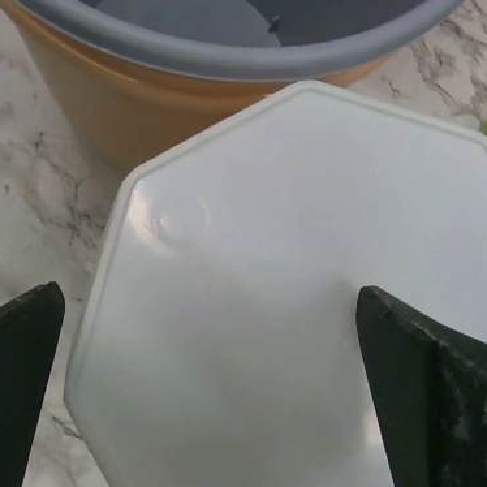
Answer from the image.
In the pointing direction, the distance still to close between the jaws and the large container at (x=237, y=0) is 38.4 cm.
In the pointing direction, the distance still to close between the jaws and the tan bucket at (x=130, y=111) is 11.0 cm.
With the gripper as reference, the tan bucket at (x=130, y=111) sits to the left.
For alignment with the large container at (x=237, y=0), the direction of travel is right.
